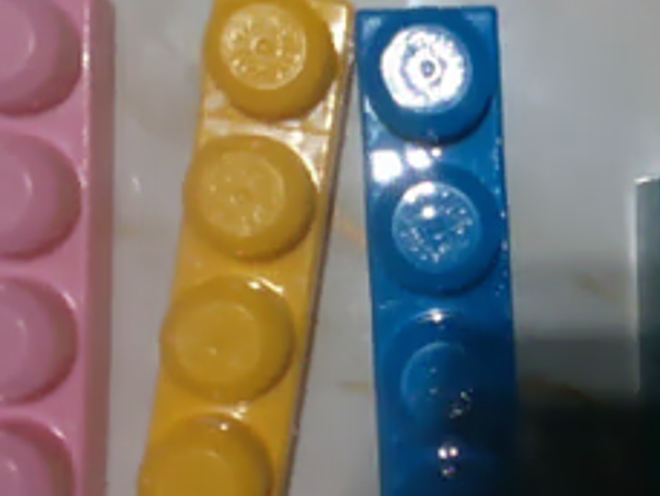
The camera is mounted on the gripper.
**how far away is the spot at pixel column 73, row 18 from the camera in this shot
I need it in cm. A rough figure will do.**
about 30 centimeters

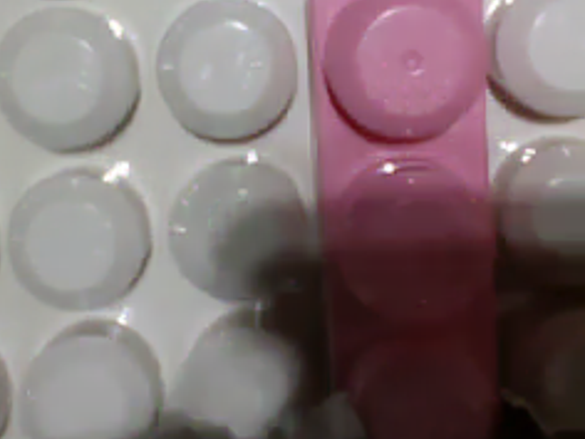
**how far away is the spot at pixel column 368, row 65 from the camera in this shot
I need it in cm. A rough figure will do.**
about 20 centimeters

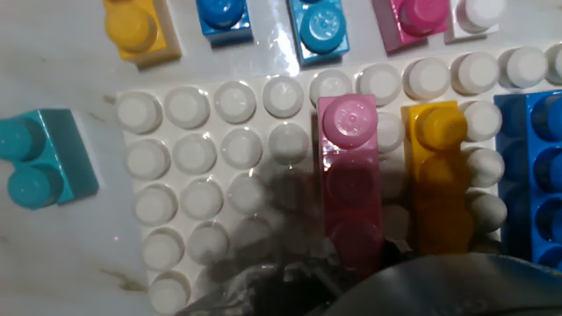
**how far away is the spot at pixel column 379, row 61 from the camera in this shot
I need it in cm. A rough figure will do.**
about 29 centimeters

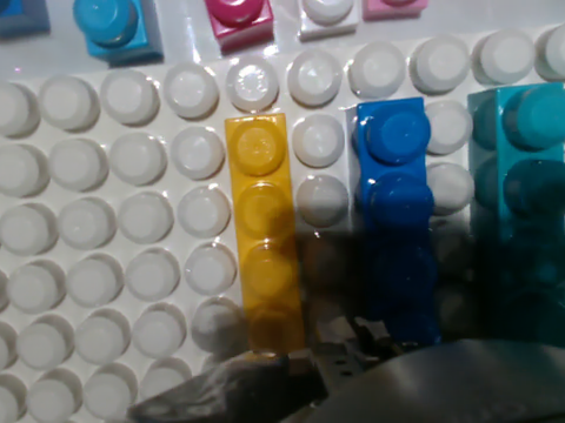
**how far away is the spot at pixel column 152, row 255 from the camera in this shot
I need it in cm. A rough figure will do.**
about 28 centimeters

